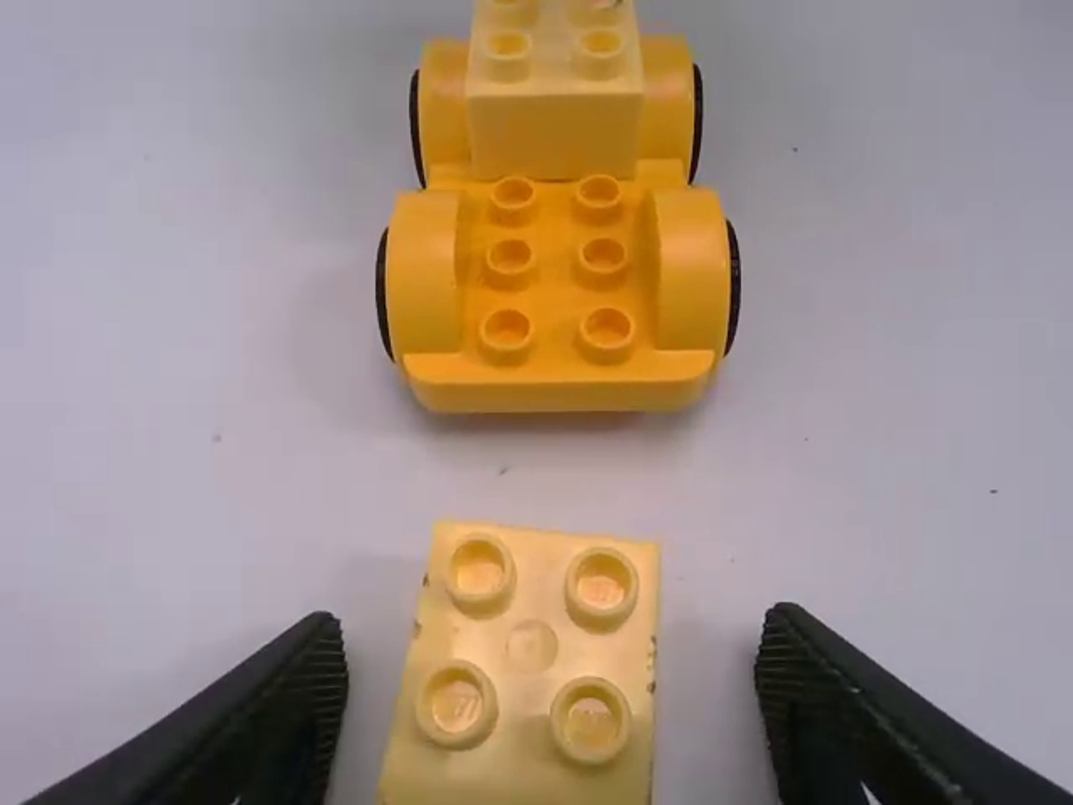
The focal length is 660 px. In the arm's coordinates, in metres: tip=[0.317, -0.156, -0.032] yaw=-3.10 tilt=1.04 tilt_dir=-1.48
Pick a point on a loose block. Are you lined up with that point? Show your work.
Loose block: pixel (533, 644)
Where the gripper would land if lowered straight down: (554, 646)
Gap right in the image ≈ -0.001 m
Gap up in the image ≈ -0.003 m
Image right, in the arm's axes = (cos(yaw), sin(yaw)) = (cos(-3.10), sin(-3.10)) = (-0.999, -0.042)
Image up, in the arm's axes = (-sin(yaw), cos(yaw)) = (0.042, -0.999)
Move = gap right × image right + gap up × image up = -0.001 × (-0.999, -0.042) + (-0.003) × (0.042, -0.999) = (0.001, 0.003) m
Goal = tip + move = (0.317, -0.156) + (0.001, 0.003) = (0.318, -0.153) m
Length of the move = √(0.001² + 0.003²) = 0.003 m
Lined up (within 0.02 m)? 0.003 < 0.02, so yes
